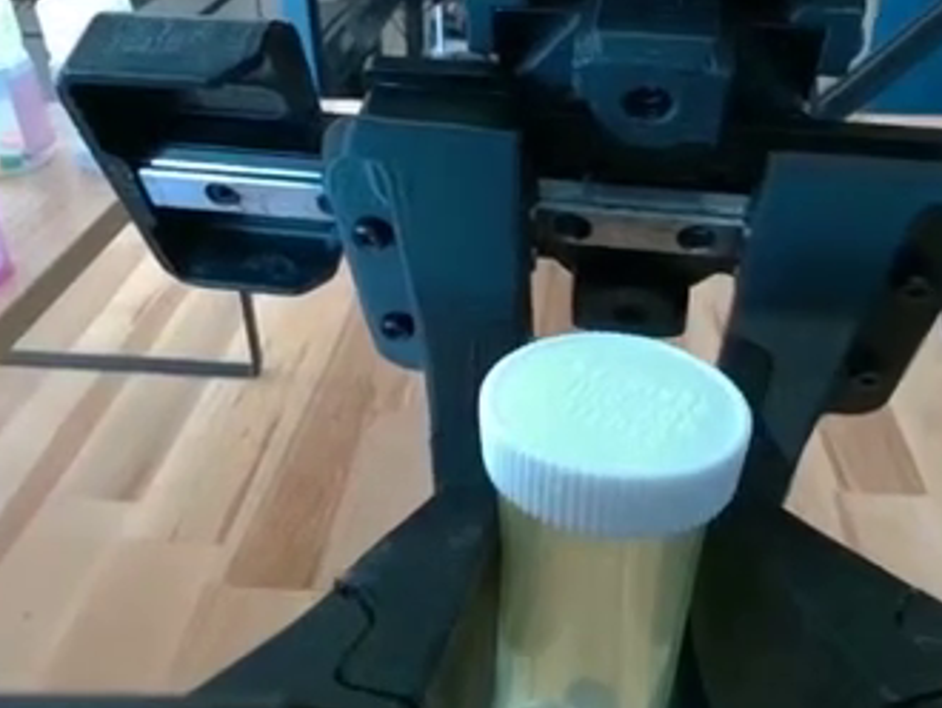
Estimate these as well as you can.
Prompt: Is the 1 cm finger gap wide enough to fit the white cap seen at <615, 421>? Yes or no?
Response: No

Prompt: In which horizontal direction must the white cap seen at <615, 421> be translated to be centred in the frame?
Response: Left

